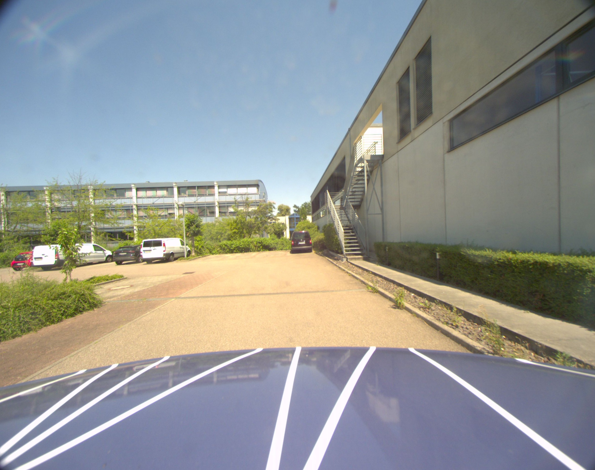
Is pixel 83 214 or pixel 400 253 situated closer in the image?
pixel 400 253

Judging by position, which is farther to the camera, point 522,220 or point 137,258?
point 137,258

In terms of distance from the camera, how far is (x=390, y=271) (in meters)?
7.91

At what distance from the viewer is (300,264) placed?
12.4 meters

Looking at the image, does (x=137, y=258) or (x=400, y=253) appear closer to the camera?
(x=400, y=253)

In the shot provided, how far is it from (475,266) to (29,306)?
29.0 ft

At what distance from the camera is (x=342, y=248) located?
35.9ft

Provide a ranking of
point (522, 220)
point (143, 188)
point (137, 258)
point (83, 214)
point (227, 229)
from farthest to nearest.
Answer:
point (143, 188) > point (83, 214) > point (227, 229) > point (137, 258) > point (522, 220)

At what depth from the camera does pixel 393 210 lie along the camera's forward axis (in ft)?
33.8

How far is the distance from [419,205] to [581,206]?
463 cm

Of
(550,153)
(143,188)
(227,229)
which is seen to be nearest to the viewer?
(550,153)

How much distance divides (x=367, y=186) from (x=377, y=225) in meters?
2.76

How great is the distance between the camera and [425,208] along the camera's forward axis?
783 cm

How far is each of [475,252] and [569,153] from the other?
8.26 feet

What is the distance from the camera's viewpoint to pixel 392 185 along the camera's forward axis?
403 inches

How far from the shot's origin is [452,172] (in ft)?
21.2

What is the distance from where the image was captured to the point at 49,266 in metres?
15.8

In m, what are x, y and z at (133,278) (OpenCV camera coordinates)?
(-8.51, 2.26, 11.39)

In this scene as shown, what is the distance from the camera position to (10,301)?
4386mm

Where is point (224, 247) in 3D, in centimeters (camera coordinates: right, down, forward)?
(-727, 129, 2182)

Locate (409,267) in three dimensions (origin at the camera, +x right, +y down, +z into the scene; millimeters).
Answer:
(3469, 1010, 6795)

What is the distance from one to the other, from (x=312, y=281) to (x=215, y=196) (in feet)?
95.9

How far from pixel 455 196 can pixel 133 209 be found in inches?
1518
